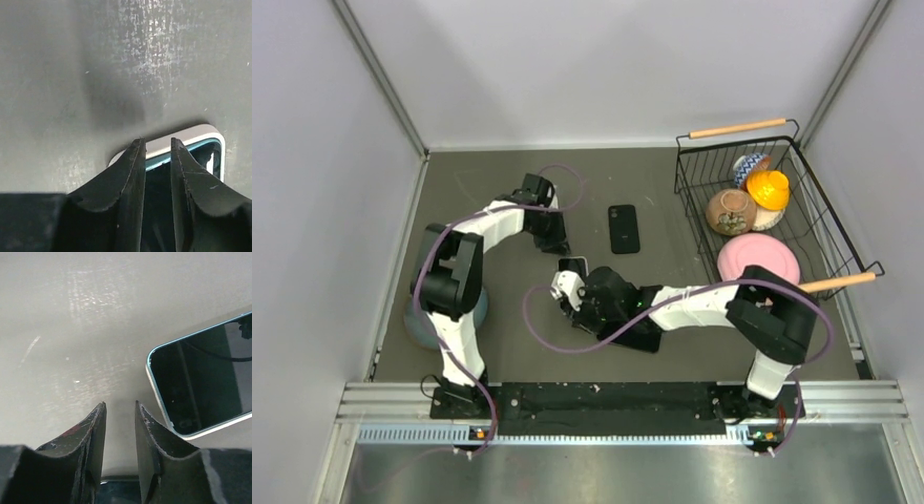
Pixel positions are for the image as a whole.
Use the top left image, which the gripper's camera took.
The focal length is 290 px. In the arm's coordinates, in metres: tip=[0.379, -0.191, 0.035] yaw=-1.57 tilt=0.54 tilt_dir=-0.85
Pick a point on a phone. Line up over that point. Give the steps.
Phone: at (206, 142)
Spot straight below the gripper: (143, 127)
Gap right in the image ≈ 0.035 m
Gap up in the image ≈ -0.013 m
Image right, in the arm's axes = (cos(yaw), sin(yaw)) = (cos(-1.57), sin(-1.57)) = (0.001, -1.000)
Image up, in the arm's axes = (-sin(yaw), cos(yaw)) = (1.000, 0.001)
Move = gap right × image right + gap up × image up = 0.035 × (0.001, -1.000) + (-0.013) × (1.000, 0.001) = (-0.013, -0.035) m
Goal = tip + move = (0.379, -0.191) + (-0.013, -0.035) = (0.366, -0.226) m
Length of the move = √((-0.013)² + (-0.035)²) = 0.037 m
Already lined up (within 0.02 m)? 0.037 ≥ 0.02, so no
